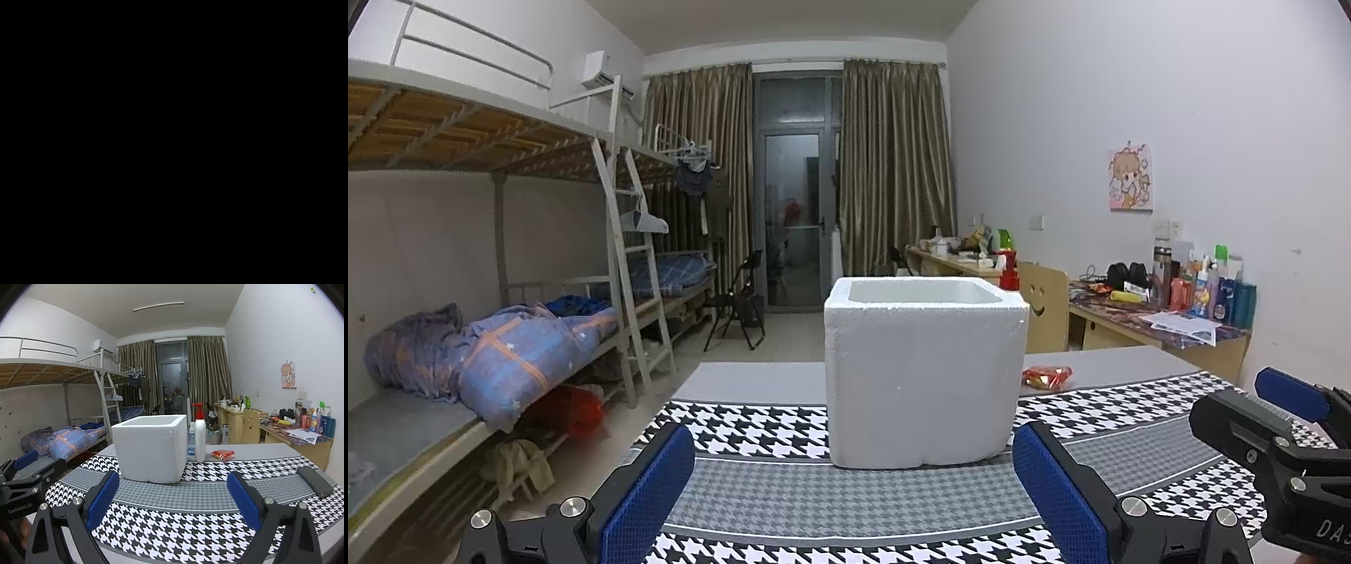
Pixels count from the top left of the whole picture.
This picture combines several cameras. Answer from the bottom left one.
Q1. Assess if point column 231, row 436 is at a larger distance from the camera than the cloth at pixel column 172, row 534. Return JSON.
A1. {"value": true}

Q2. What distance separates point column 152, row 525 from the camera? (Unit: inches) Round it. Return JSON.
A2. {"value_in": 8}

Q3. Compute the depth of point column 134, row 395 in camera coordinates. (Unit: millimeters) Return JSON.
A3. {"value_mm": 3969}

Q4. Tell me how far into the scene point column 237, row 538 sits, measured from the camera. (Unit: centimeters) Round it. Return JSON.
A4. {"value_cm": 16}

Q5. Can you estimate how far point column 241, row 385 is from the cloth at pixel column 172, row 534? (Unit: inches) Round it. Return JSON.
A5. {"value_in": 127}

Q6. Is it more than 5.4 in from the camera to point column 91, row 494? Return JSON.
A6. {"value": false}

